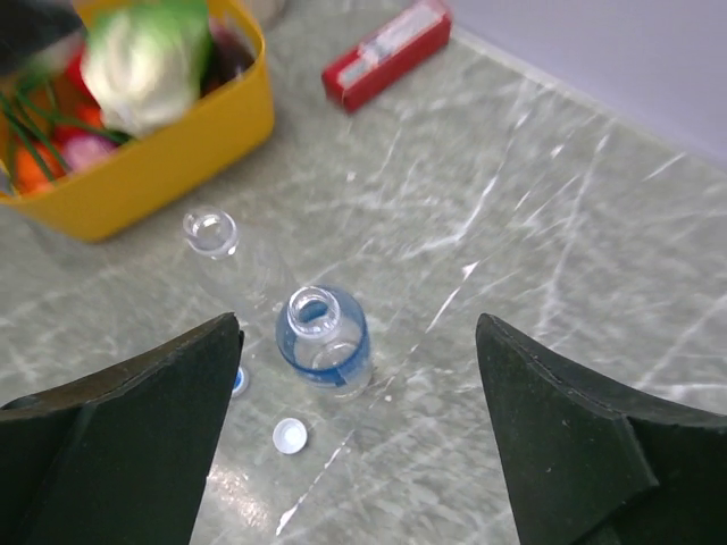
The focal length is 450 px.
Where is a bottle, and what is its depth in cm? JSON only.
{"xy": [322, 332], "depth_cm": 27.2}
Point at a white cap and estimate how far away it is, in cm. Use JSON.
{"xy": [291, 434], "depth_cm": 42.1}
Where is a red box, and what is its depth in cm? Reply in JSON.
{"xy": [412, 36], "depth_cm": 56.1}
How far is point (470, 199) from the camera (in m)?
0.519
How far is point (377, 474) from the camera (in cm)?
41.2
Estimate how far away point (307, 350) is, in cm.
27.8
